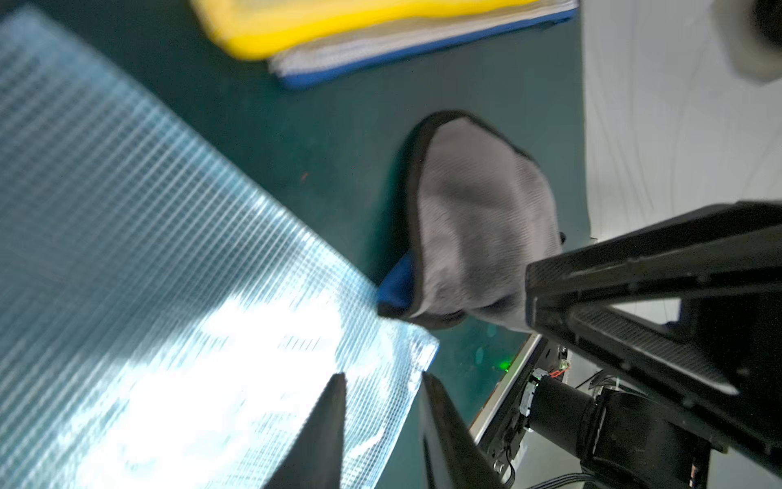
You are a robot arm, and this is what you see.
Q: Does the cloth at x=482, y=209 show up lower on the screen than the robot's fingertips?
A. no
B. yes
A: A
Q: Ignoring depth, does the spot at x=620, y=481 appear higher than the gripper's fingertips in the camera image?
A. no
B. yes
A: A
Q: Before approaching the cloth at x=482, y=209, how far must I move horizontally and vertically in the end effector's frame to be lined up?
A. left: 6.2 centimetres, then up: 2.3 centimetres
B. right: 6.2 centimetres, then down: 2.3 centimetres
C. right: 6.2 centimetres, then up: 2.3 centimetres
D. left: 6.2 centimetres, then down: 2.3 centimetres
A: C
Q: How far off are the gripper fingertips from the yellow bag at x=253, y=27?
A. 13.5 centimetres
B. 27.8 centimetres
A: A
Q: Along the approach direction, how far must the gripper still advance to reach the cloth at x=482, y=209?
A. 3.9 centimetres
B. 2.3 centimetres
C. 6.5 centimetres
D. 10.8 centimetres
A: D
